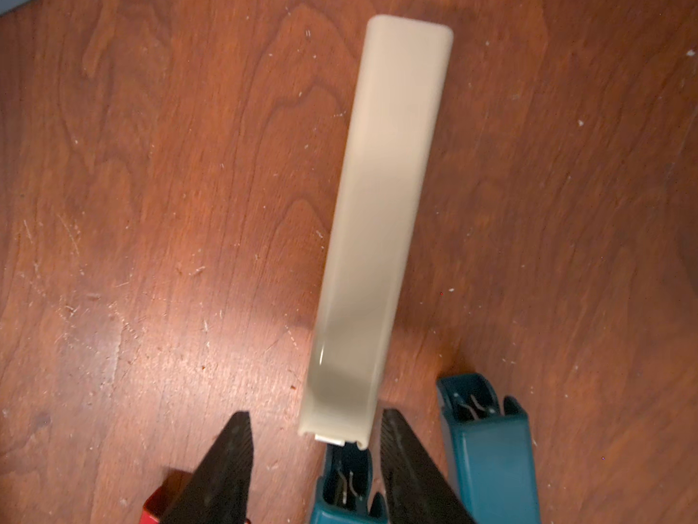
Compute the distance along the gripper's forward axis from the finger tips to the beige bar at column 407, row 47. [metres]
0.052 metres.
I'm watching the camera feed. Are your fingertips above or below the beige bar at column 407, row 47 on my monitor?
Below.
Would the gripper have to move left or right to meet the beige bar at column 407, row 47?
Right.
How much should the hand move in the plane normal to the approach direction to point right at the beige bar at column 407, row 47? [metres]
Right: 0.025 metres and up: 0.095 metres.
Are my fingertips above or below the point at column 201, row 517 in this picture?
Above.
